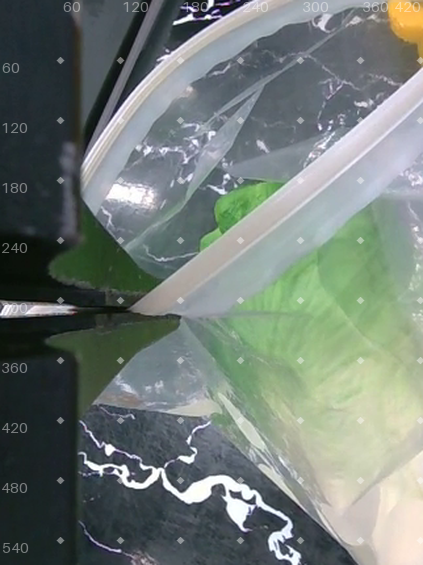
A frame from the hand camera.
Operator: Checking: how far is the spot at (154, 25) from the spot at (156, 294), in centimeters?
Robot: Close to 39.0 cm.
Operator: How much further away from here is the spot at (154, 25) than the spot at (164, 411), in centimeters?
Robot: The spot at (154, 25) sits 11.7 cm further back.
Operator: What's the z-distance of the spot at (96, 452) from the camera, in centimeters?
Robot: Maybe 33.9 cm.
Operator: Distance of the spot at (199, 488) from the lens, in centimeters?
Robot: 30.1 cm from the camera.
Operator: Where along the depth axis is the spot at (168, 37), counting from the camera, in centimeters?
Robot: The depth is 42.9 cm.
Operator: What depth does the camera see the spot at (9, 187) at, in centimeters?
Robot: It's 3.2 cm away.
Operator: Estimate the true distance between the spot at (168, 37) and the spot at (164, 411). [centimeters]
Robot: My estimate is 29.9 cm.
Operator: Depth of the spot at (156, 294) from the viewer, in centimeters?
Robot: Looks like 11.8 cm.
